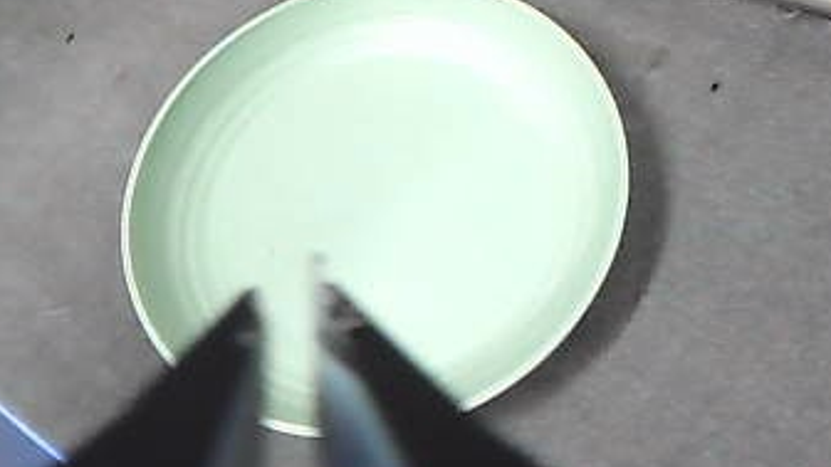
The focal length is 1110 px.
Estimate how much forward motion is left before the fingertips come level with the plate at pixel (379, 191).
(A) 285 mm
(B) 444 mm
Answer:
(A) 285 mm
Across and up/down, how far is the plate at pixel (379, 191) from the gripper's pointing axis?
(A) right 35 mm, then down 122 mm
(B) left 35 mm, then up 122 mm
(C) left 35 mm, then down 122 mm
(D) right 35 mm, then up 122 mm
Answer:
(A) right 35 mm, then down 122 mm
